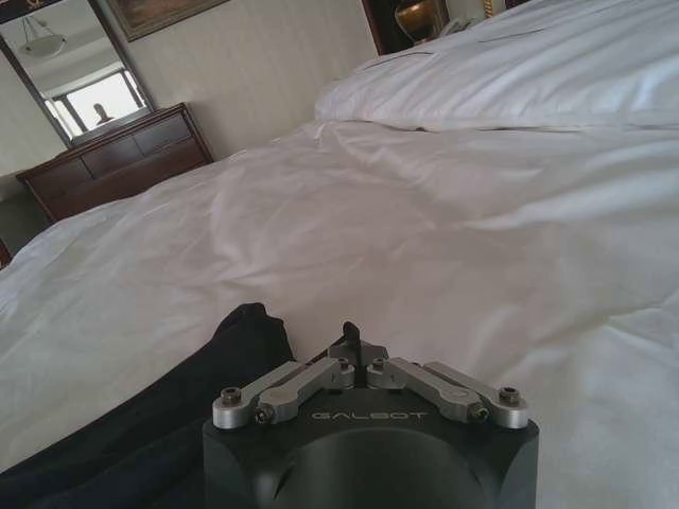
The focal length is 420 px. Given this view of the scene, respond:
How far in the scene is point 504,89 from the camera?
0.547 meters

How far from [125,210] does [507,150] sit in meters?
1.081

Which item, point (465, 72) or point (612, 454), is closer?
point (612, 454)

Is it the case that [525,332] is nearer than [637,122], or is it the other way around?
[525,332]

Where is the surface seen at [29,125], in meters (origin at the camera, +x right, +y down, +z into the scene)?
(-2.185, -0.949, 2.938)

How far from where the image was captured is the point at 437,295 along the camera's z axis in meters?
0.303

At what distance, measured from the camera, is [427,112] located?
0.734m

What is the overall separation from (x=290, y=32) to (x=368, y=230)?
322.8cm

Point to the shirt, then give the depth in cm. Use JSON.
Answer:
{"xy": [160, 423], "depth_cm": 28.6}

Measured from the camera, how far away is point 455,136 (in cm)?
61.2

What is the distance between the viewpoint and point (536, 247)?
0.993 ft

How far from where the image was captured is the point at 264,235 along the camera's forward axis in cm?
57.4

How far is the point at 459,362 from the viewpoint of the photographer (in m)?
0.246

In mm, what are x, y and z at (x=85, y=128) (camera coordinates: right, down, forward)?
(-1828, -949, 3014)

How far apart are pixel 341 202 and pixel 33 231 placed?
3.044m

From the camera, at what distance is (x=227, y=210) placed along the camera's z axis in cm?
73.1

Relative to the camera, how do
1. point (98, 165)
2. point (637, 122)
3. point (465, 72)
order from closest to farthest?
point (637, 122), point (465, 72), point (98, 165)

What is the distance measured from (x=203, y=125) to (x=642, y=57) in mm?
3279
